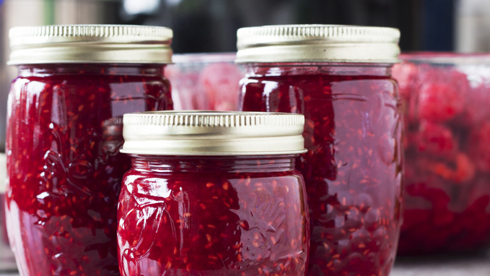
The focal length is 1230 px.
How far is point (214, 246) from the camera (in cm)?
48.6
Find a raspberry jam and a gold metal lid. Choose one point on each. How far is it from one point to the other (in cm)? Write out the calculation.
Raspberry jam: pixel (336, 148), depth ≈ 53.6 cm
Gold metal lid: pixel (213, 133), depth ≈ 48.5 cm
Difference across the image ≈ 5.4 cm
Depth difference = 53.6 - 48.5 = 5.1 cm
Straight-line distance = sqrt(difference across the image^2 + depth difference^2) = sqrt(5.4^2 + 5.1^2) = 7.4 cm
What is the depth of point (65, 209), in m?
0.53
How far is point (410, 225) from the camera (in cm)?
66.0
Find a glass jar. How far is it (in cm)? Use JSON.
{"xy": [75, 153], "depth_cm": 52.9}
